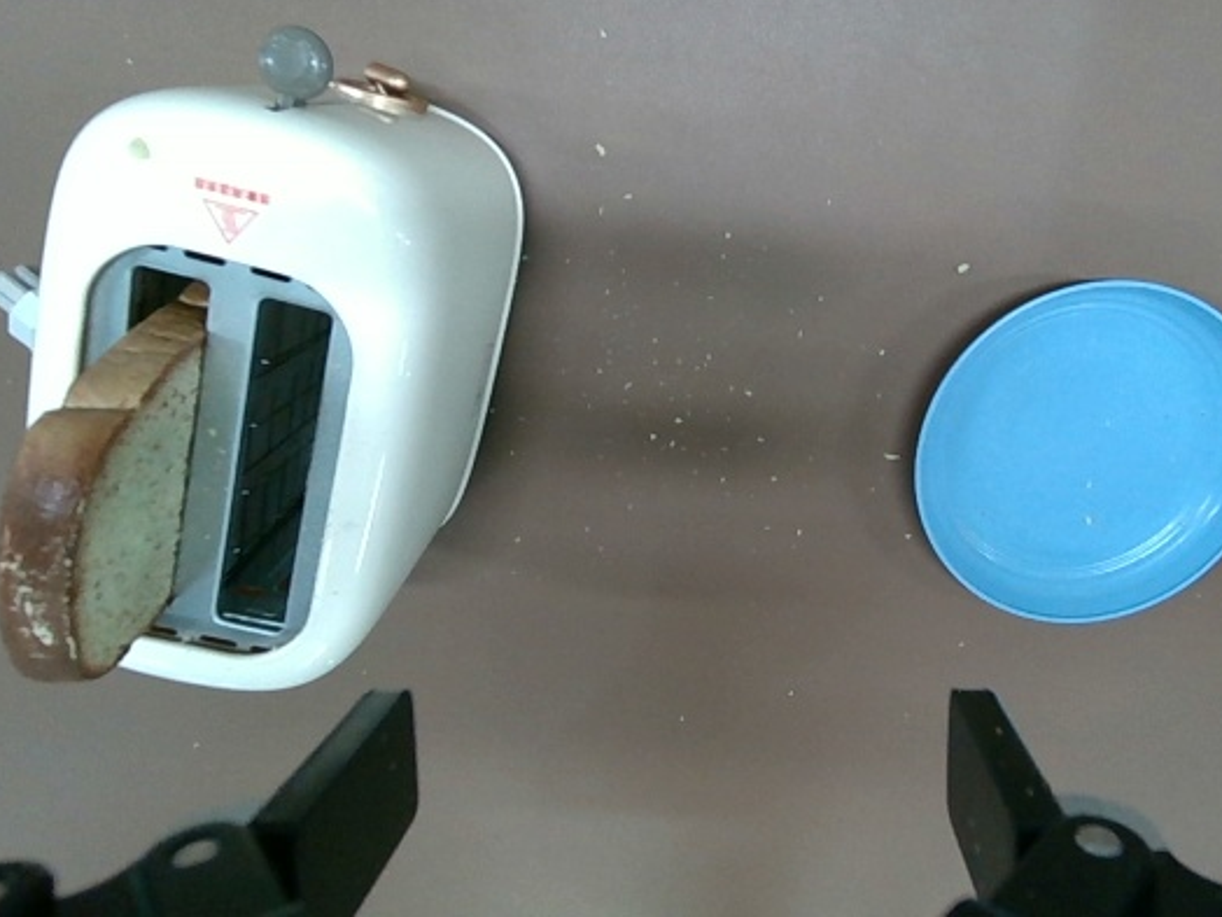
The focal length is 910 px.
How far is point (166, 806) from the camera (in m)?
0.550
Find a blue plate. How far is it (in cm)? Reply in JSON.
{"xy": [1094, 456], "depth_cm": 50.6}
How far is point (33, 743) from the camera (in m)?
0.533
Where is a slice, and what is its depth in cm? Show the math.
Position in the image: (94, 498)
Edge pixels: (69, 677), (114, 347)
Apparent span = sqrt((114 - 69)^2 + (677 - 347)^2) = 333 px
Actual span ≈ 10.2 cm
Distance from the camera = focal length * actual span / apparent span = 910 * 10.2 / 333 = 27.9 cm
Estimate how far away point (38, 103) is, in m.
0.432
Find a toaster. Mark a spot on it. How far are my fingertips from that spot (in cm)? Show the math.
Where the fingertips would meet: at (685, 709), depth ≈ 16.4 cm
Toaster: at (343, 215), depth ≈ 29.7 cm
Forward = object depth - fingertip depth = 29.7 - 16.4 = 13.3 cm
Right of the fingertips ≈ -12.1 cm
Down from the fingertips ≈ -11.2 cm
Straight-line distance = sqrt(forward^2 + right^2 + down^2) = sqrt(13.3^2 + (-12.1)^2 + (-11.2)^2) = 21.2 cm
